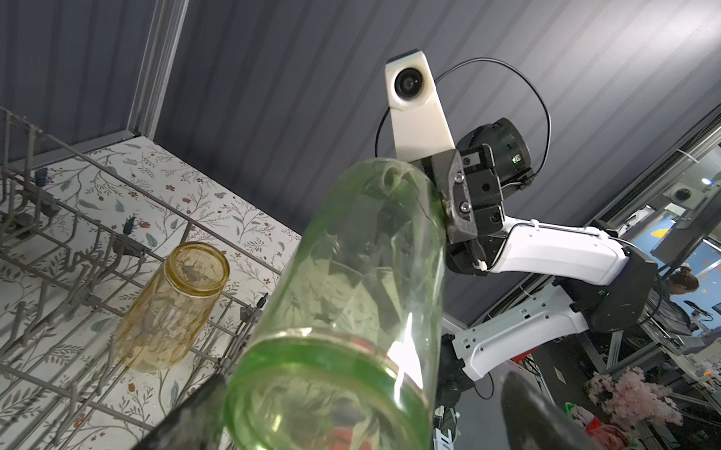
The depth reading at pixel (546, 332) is 44 cm.
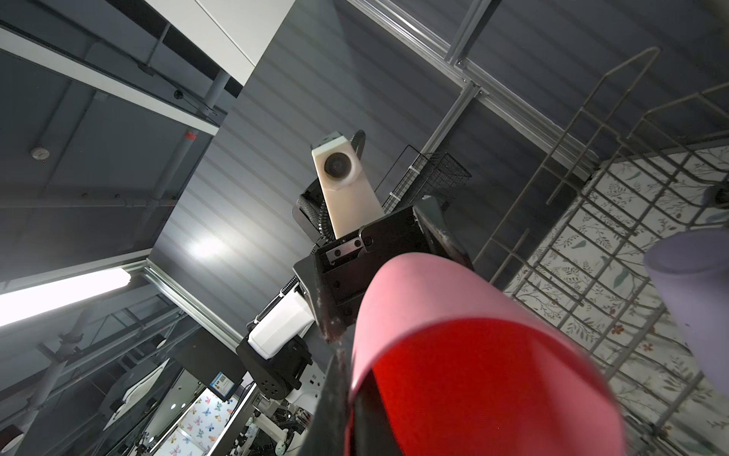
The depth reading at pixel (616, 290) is 43 cm.
